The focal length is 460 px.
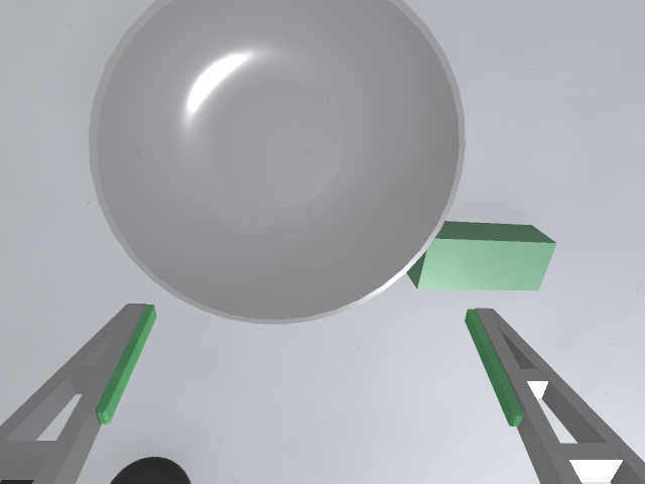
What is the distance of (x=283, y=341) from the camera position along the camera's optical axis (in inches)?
11.77

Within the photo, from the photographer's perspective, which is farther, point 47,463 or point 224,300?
point 224,300

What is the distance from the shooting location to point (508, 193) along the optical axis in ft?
0.92

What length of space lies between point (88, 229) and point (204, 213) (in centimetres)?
6.2

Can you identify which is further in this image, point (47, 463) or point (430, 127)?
point (430, 127)

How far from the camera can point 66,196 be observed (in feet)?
0.76

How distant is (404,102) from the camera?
223mm

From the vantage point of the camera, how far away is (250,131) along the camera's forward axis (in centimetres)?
23.1

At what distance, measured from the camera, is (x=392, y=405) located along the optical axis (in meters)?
0.34

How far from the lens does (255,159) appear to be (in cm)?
23.8

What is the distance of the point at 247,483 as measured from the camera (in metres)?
0.35

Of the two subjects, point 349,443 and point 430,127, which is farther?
point 349,443

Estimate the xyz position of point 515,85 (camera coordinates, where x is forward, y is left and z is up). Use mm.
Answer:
(250, -104, 85)

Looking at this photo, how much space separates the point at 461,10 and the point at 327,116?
8.3cm

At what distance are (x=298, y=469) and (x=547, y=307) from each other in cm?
22.2

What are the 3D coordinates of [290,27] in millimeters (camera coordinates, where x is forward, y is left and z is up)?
(205, 14, 95)

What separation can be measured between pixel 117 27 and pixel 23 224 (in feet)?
0.36
